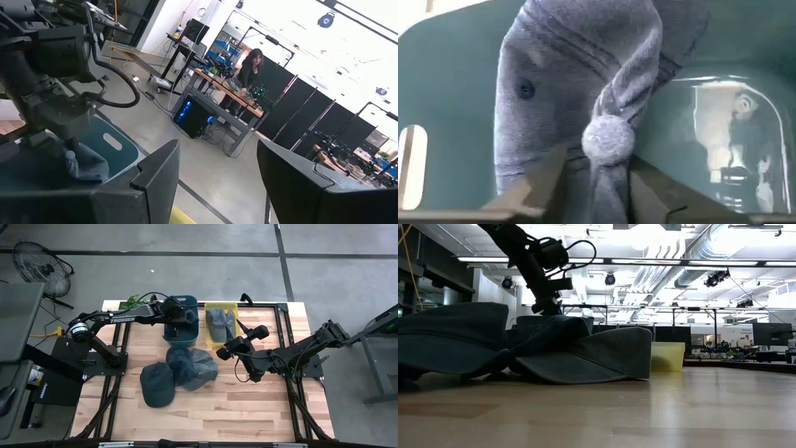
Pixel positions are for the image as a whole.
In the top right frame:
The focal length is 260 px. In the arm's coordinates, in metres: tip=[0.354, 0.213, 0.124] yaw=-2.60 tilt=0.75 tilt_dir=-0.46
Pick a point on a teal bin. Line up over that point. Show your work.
Teal bin: at (448, 104)
Spot straight below the gripper: (593, 159)
Gap right in the image ≈ -0.126 m
Gap up in the image ≈ 0.049 m
Image right, in the arm's axes = (cos(yaw), sin(yaw)) = (cos(-2.60), sin(-2.60)) = (-0.857, -0.516)
Image up, in the arm's axes = (-sin(yaw), cos(yaw)) = (0.516, -0.857)
Move = gap right · image right + gap up · image up = -0.126 · (-0.857, -0.516) + 0.049 · (0.516, -0.857) = (0.133, 0.023) m
New position = tip + move = (0.354, 0.213) + (0.133, 0.023) = (0.487, 0.236) m
Length of the move = √(0.133² + 0.023²) = 0.135 m
Lined up before moving (within 0.02 m)? 0.135 ≥ 0.02, so no
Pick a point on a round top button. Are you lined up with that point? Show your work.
Round top button: at (608, 137)
Spot straight below the gripper: (593, 159)
Gap right in the image ≈ 0.017 m
Gap up in the image ≈ 0.004 m
Image right, in the arm's axes = (cos(yaw), sin(yaw)) = (cos(-2.60), sin(-2.60)) = (-0.857, -0.516)
Image up, in the arm's axes = (-sin(yaw), cos(yaw)) = (0.516, -0.857)
Move = gap right · image right + gap up · image up = 0.017 · (-0.857, -0.516) + 0.004 · (0.516, -0.857) = (-0.013, -0.012) m
New position = tip + move = (0.354, 0.213) + (-0.013, -0.012) = (0.341, 0.201) m
Length of the move = √((-0.013)² + (-0.012)²) = 0.018 m
Lined up (within 0.02 m)? 0.018 < 0.02, so yes
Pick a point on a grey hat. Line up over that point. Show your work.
Grey hat: at (576, 62)
Spot straight below the gripper: (593, 159)
Gap right in the image ≈ 0.002 m
Gap up in the image ≈ 0.035 m
Image right, in the arm's axes = (cos(yaw), sin(yaw)) = (cos(-2.60), sin(-2.60)) = (-0.857, -0.516)
Image up, in the arm's axes = (-sin(yaw), cos(yaw)) = (0.516, -0.857)
Move = gap right · image right + gap up · image up = 0.002 · (-0.857, -0.516) + 0.035 · (0.516, -0.857) = (0.016, -0.031) m
New position = tip + move = (0.354, 0.213) + (0.016, -0.031) = (0.370, 0.182) m
Length of the move = √(0.016² + (-0.031)²) = 0.035 m
Lined up before moving (within 0.02 m)? 0.035 ≥ 0.02, so no
